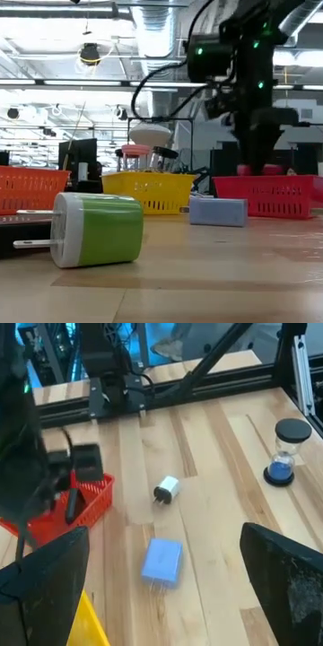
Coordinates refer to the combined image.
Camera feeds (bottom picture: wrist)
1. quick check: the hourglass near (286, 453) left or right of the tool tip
Right
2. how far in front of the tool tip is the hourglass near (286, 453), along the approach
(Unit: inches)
12.5 in
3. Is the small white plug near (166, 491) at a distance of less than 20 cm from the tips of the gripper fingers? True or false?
False
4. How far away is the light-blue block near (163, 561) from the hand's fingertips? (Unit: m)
0.277 m
